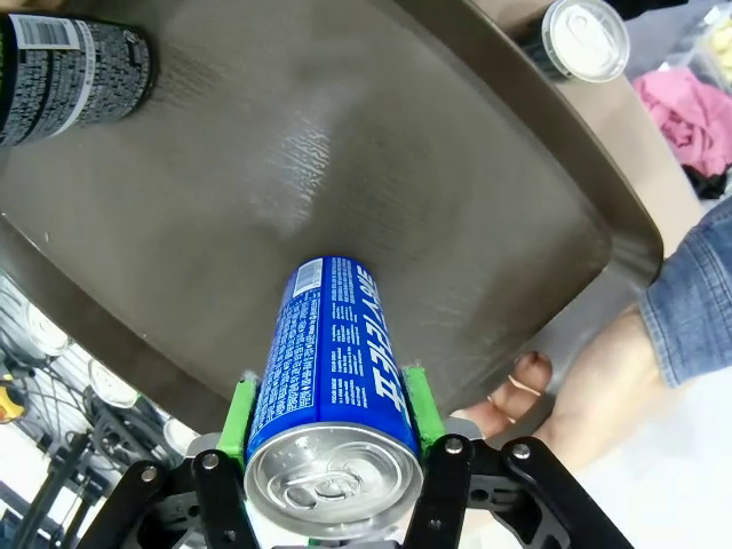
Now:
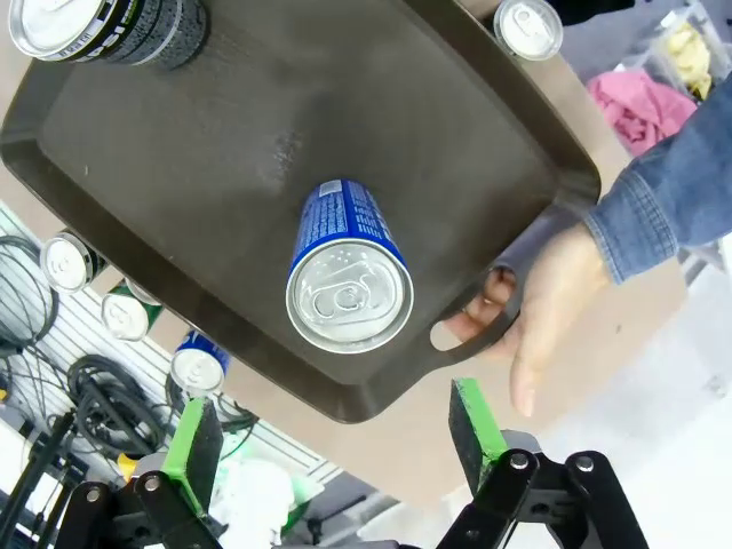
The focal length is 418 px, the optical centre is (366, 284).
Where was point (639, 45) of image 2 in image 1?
[684, 43]
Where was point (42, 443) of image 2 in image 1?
[61, 458]
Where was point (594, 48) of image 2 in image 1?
[637, 45]
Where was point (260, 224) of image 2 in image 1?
[240, 301]
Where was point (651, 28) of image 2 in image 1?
[694, 24]
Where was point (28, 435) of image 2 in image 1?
[46, 448]
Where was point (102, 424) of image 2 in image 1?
[119, 445]
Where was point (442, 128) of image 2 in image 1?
[464, 182]
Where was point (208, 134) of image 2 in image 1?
[170, 196]
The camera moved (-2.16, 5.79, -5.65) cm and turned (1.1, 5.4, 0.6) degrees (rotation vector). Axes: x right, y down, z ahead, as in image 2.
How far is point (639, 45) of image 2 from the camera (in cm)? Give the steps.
In image 1: (684, 43)
Lens distortion: too large to triangulate
Estimated depth ≈ 107.5 cm
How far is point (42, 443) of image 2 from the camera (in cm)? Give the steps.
In image 1: (61, 458)
Lens distortion: too large to triangulate
Estimated depth ≈ 70.6 cm
